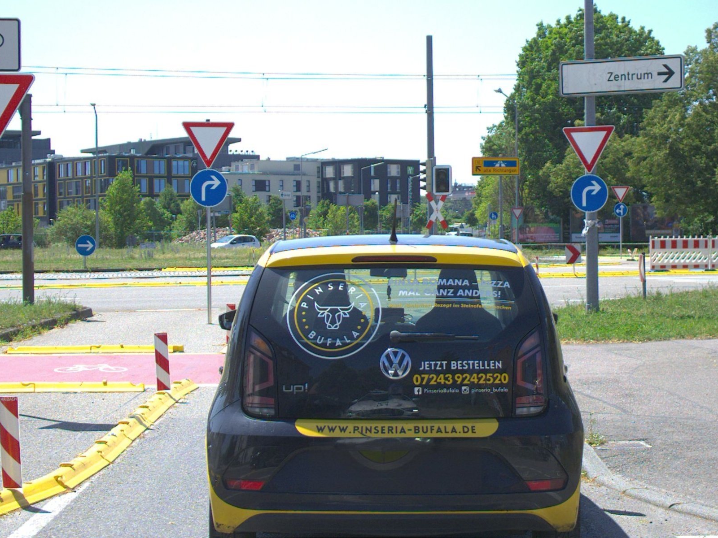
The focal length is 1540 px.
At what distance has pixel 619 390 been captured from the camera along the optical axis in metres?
13.4

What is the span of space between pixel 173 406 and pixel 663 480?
17.3 ft

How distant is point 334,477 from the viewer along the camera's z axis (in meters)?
5.90

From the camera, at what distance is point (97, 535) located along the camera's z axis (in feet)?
25.2

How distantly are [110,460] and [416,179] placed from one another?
139 feet

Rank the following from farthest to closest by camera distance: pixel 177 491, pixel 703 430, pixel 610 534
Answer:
pixel 703 430 → pixel 177 491 → pixel 610 534

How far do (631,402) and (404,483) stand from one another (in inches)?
267

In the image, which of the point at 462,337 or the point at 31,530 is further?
the point at 31,530

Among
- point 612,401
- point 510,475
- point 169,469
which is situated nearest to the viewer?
point 510,475

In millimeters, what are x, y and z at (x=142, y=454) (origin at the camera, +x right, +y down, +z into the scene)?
(-1470, 1251, 10459)

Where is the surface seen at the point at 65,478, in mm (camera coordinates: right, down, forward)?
(-1725, 1224, 9061)

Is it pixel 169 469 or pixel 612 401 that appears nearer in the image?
pixel 169 469

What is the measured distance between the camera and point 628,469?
9574 millimetres

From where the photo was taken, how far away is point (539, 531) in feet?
20.0

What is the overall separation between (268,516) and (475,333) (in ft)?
4.26

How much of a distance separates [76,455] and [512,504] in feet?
16.4

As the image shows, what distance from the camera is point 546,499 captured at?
6083 mm

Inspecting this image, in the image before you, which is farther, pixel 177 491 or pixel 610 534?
pixel 177 491

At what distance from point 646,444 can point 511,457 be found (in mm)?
4601

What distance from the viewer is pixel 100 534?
7.74m

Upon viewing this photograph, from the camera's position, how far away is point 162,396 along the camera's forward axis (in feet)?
45.6

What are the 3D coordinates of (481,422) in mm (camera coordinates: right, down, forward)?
(489, 608, 6123)

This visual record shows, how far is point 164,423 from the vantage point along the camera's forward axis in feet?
39.4
